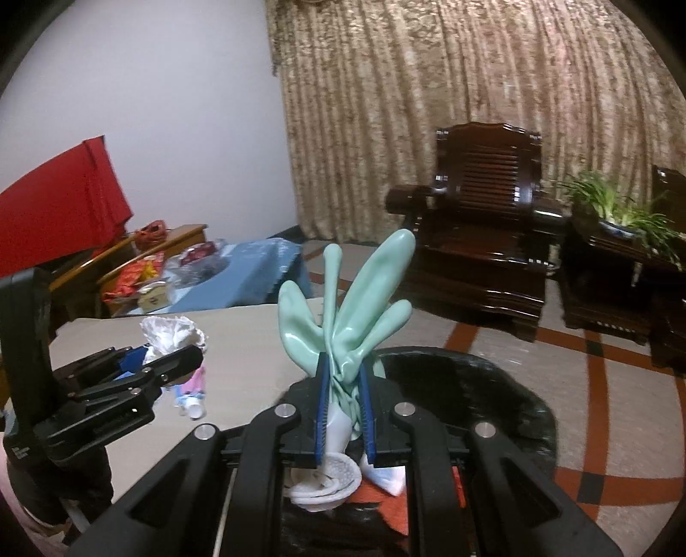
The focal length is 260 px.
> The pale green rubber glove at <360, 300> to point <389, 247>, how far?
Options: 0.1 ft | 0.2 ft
0.1 ft
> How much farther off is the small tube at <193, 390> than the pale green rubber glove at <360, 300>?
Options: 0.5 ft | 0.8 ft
0.8 ft
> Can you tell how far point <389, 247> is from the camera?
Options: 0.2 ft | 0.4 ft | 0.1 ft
0.4 ft
